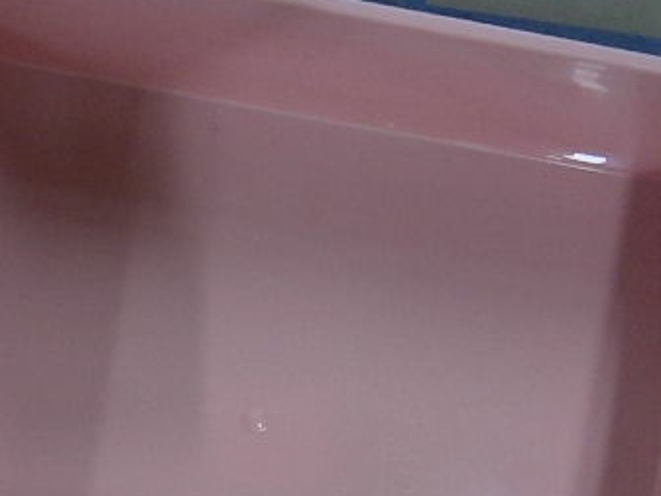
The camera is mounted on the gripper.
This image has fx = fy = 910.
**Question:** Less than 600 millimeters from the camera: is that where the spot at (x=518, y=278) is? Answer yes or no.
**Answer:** Yes.

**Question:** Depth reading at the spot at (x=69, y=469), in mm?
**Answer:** 316 millimeters.

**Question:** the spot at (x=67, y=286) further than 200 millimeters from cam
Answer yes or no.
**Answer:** Yes.

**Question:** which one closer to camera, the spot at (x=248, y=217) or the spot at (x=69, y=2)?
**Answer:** The spot at (x=69, y=2).

